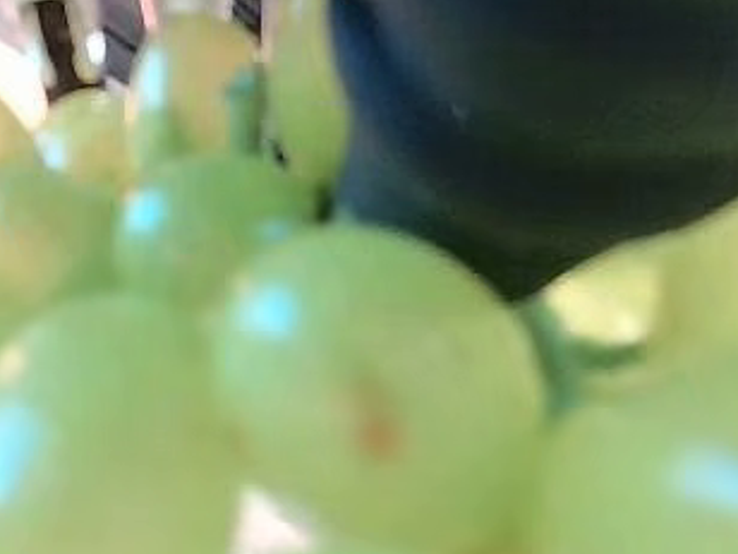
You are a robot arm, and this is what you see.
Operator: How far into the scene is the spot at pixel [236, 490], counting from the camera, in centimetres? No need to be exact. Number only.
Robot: 5
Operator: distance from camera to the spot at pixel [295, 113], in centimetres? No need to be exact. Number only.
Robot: 8
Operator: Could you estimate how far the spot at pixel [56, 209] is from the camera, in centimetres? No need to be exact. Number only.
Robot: 7
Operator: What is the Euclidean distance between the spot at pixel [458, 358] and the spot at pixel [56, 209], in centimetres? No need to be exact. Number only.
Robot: 4
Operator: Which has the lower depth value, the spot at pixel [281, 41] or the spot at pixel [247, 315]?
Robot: spot at pixel [247, 315]
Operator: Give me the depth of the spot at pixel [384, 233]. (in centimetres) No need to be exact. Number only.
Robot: 7
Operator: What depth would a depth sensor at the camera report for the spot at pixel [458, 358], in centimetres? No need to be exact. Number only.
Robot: 6
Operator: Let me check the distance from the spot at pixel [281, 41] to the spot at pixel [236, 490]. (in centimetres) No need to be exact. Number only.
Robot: 5
